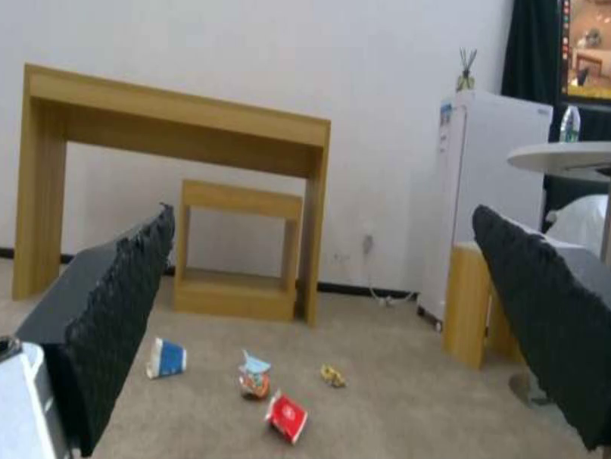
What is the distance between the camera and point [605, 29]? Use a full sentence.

The image puts point [605, 29] at a depth of 1.13 meters.

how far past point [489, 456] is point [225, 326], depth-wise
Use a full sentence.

Along the optical axis, point [225, 326] lies beyond point [489, 456] by 0.57 meters.

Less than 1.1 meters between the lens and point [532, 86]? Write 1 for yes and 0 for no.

0

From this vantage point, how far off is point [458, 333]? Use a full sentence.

The depth of point [458, 333] is 1.71 meters.

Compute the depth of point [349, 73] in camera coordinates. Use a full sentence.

Judging by eye, point [349, 73] is 2.36 meters from the camera.

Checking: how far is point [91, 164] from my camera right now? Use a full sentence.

Point [91, 164] sits 2.09 meters from the camera.

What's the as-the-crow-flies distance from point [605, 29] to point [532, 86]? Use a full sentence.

The straight-line distance between point [605, 29] and point [532, 86] is 1.68 meters.

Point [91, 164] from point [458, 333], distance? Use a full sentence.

Point [91, 164] and point [458, 333] are 2.10 meters apart.

